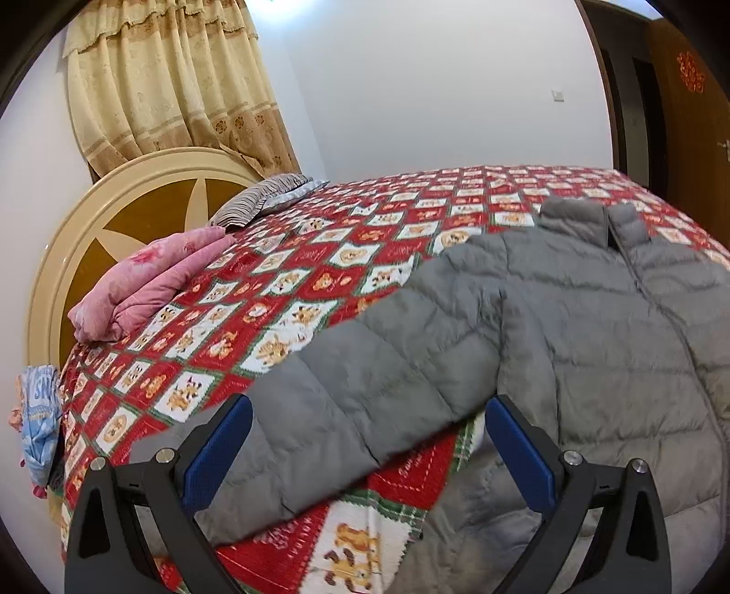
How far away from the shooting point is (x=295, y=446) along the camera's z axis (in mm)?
183

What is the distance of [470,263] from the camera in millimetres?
305

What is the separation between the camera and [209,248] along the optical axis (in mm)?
767

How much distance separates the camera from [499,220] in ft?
1.510

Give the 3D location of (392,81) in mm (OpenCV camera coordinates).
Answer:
(191, -1804, 1618)

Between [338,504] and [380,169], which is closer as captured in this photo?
[338,504]

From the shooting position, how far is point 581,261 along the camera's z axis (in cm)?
26.1

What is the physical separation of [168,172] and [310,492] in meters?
1.481

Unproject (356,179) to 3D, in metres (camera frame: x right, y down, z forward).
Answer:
(-0.105, -1.188, 2.272)

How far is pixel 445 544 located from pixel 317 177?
2.529 metres

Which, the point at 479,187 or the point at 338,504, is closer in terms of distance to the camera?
the point at 338,504

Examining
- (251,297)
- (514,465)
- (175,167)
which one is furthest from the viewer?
(175,167)

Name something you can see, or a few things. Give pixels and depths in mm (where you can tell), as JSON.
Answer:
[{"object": "folded pink quilt", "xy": [142, 280], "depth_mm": 556}, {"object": "red patterned bedspread", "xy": [320, 256], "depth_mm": 532}, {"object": "grey quilted jacket", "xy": [593, 329], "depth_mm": 174}, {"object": "round headboard", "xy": [114, 229]}, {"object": "striped pillow", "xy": [249, 201], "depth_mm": 1160}]

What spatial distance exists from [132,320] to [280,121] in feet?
5.723

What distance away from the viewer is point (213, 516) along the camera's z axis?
5.42 inches

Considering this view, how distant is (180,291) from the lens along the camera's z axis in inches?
25.58

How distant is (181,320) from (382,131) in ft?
7.025

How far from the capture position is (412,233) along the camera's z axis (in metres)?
0.533
